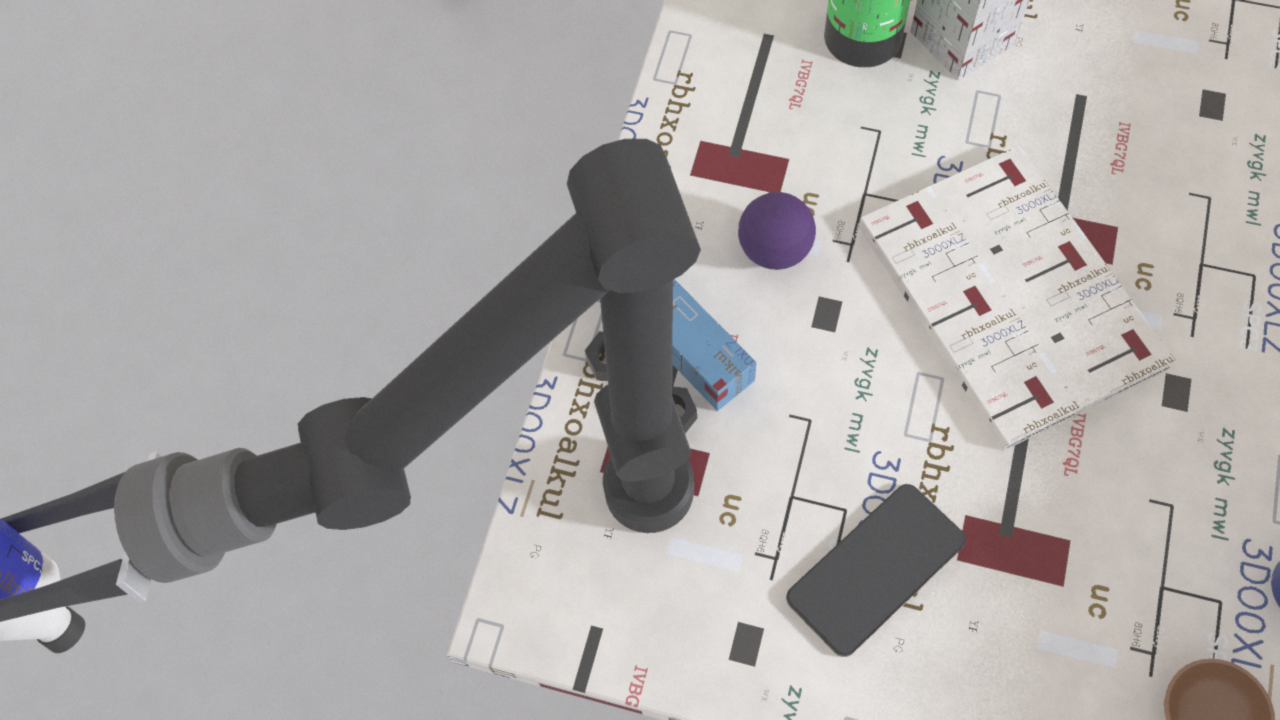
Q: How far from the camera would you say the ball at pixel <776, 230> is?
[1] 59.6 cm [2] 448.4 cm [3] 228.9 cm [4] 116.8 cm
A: 4
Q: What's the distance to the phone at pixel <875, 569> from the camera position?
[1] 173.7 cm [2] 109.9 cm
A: 2
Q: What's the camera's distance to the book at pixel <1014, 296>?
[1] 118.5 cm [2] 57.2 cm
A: 1
